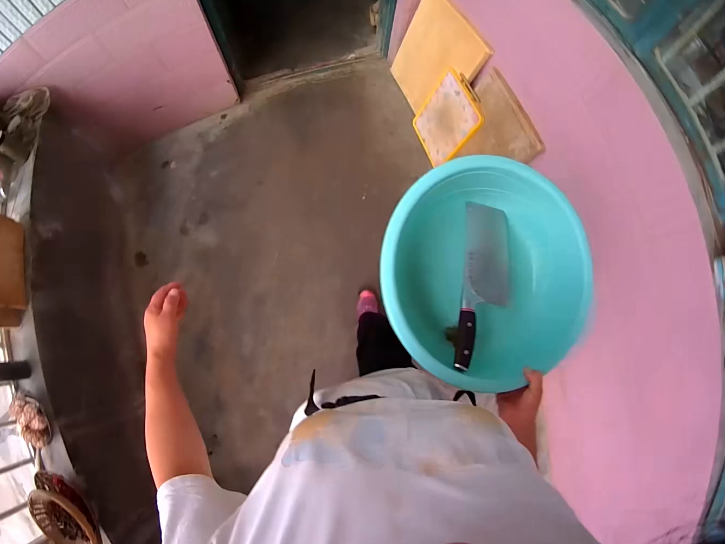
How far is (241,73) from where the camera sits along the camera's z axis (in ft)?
4.51

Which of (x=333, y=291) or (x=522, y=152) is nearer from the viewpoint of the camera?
(x=522, y=152)

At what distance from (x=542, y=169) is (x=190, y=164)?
2.01 meters

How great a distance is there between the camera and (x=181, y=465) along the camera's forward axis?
0.32 m

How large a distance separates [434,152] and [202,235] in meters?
1.16

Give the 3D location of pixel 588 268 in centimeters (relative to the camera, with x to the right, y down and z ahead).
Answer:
(40.8, -0.8, 49.7)

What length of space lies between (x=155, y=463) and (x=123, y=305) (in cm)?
121.1

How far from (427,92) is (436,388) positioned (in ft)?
4.42

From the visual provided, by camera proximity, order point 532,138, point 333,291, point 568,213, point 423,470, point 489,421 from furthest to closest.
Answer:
point 333,291 > point 532,138 > point 568,213 > point 489,421 > point 423,470

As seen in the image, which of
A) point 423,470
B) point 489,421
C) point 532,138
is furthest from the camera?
point 532,138

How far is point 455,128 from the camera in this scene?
1.25 m

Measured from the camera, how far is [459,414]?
1.041 feet

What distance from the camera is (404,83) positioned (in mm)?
1487

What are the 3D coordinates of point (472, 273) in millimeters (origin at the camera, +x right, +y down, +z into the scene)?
(190, 2, 555)

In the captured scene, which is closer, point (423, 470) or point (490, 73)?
point (423, 470)

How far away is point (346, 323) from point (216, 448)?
836 millimetres

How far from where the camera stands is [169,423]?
35.5 centimetres

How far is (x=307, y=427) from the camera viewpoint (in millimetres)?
303

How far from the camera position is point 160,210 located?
4.662ft

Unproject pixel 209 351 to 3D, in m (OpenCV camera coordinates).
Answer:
(-0.663, 0.351, 1.317)

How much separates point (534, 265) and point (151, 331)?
708 millimetres

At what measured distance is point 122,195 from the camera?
137.4cm

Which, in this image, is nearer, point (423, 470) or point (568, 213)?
point (423, 470)
